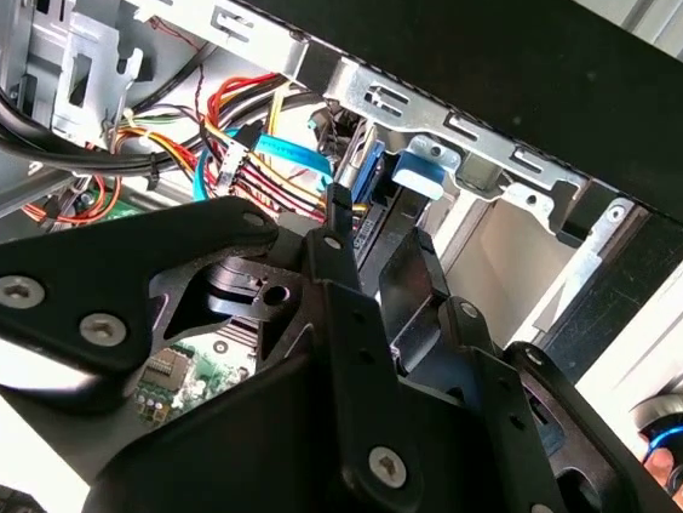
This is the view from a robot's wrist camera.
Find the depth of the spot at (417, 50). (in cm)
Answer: around 12.8 centimetres
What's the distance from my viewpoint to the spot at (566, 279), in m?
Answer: around 0.160 metres
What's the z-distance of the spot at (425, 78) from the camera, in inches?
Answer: around 5.1 inches
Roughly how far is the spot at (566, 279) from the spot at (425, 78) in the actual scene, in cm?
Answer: around 8.2 centimetres
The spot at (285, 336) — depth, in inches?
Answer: around 4.1 inches
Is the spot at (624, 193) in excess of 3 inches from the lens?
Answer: yes
